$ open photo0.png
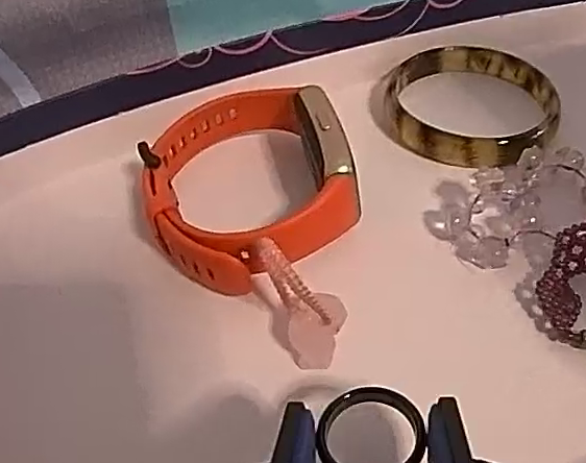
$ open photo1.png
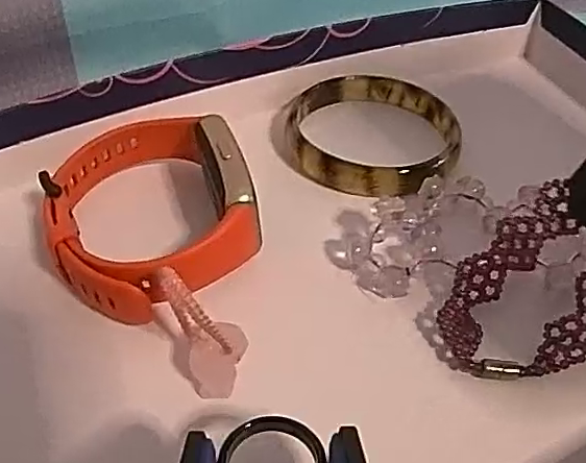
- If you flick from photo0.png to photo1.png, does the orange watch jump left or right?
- Left
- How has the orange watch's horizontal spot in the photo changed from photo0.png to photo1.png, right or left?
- Left
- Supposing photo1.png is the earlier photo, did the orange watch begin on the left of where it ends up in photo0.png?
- Yes
